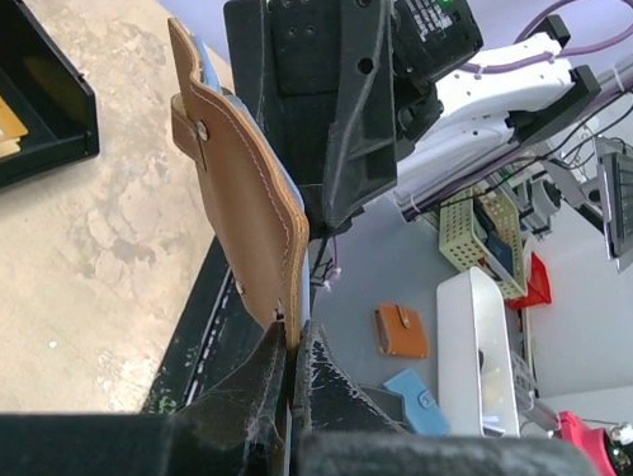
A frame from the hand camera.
**Estimate depth: the spot at column 575, row 314. (Unit: centimetres) Round it.**
287

**Give me the depth of the spot at column 485, row 343. (Unit: centimetres) Round it.**
86

**Compute the norm of the vector from the spot at column 575, row 314 to the spot at column 350, row 271. (Unit: centimetres) Round it.**
261

**I'd like to know how much farther the spot at column 566, row 241 is than the spot at column 610, row 65 from where the camera is. (Unit: centimetres) Round it.**
248

**What's the range from the camera to the spot at column 127, row 394 in centimetres? Round it.**
45

